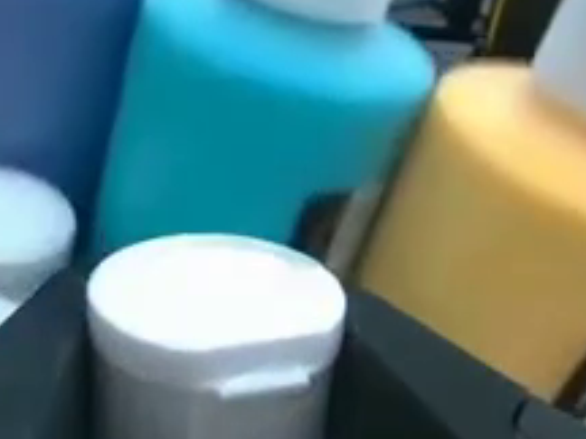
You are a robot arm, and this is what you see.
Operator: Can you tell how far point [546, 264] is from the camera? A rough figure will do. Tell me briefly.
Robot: Estimated at 13 centimeters.
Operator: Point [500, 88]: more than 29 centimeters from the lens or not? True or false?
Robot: false
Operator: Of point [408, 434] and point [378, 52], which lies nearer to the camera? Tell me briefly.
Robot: Point [408, 434], by the look of it.
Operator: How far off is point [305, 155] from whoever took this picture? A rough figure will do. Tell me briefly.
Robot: 13 centimeters or so.
